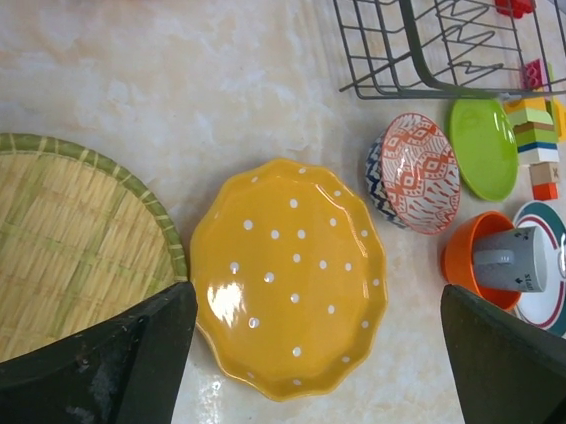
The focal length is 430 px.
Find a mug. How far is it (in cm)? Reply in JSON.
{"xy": [509, 255], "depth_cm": 44.1}
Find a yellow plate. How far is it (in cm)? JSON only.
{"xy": [285, 244], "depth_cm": 36.5}
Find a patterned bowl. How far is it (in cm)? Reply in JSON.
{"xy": [412, 177], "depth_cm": 46.7}
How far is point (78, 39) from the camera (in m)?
0.294
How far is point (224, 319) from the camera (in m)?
0.324
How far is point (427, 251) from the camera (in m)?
0.491
